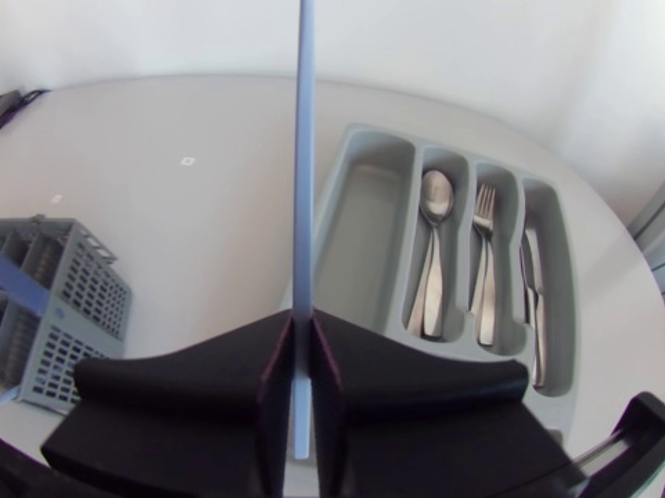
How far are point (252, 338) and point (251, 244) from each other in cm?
26.7

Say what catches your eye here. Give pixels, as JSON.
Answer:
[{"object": "thin stick", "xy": [305, 165]}]

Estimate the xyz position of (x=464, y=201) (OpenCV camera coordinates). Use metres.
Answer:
(0.145, -0.050, 0.320)

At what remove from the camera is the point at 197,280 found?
11.65 inches

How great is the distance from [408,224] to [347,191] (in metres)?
0.113

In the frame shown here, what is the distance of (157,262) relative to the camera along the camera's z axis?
0.994 ft

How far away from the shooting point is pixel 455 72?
1.550 feet

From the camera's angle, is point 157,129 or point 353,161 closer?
point 353,161

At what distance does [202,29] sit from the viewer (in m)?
0.465

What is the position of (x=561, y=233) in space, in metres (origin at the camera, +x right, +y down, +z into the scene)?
(0.268, -0.014, 0.296)

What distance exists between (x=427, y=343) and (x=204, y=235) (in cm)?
25.0

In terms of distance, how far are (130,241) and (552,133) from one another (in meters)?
0.761

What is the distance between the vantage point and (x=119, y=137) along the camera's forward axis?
0.423 metres

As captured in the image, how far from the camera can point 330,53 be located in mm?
490

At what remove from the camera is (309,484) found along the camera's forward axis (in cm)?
20.1

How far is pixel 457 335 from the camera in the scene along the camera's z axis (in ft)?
0.783

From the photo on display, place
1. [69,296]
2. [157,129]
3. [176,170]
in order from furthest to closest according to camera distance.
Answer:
[157,129] > [176,170] > [69,296]

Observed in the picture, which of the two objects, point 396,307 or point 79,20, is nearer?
point 396,307
